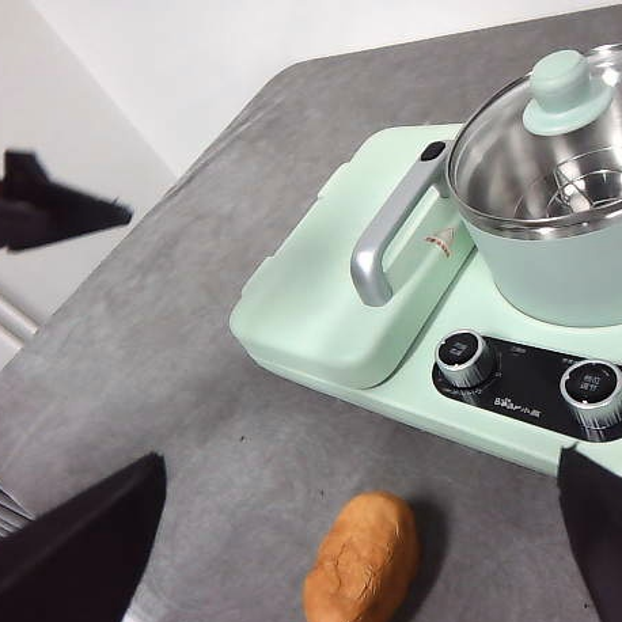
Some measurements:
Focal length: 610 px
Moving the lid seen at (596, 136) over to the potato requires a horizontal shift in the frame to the left.
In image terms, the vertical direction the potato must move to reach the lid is up.
